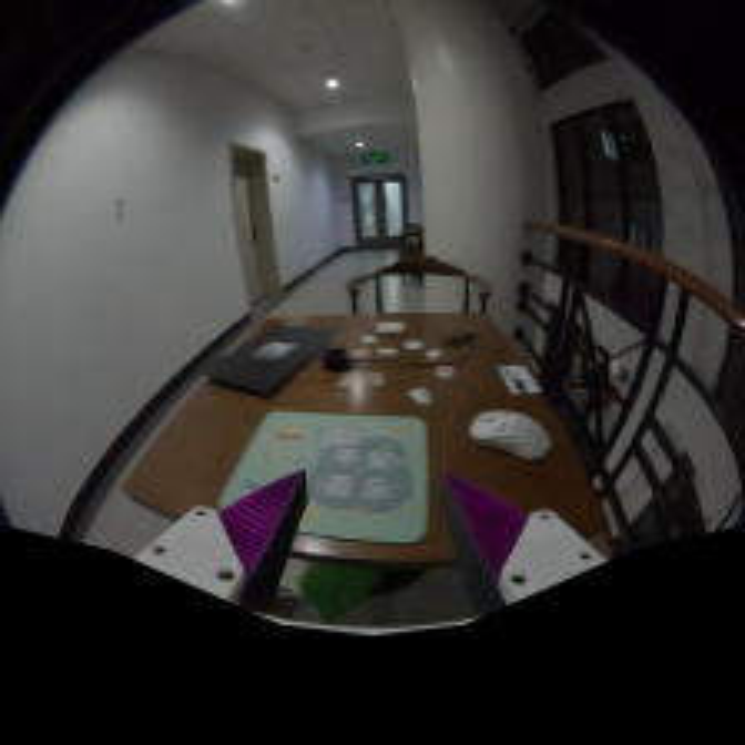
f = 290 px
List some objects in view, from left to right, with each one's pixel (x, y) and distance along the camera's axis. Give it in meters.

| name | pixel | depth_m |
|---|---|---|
| small white object | [194, 550] | 0.064 |
| black laptop | [264, 364] | 0.618 |
| small black box | [334, 360] | 0.589 |
| green mouse pad | [367, 477] | 0.357 |
| wooden chair | [410, 244] | 4.383 |
| wooden chair | [414, 264] | 1.439 |
| small white object | [420, 397] | 0.502 |
| small white object | [507, 374] | 0.547 |
| white computer mouse | [517, 434] | 0.354 |
| small white object | [547, 550] | 0.067 |

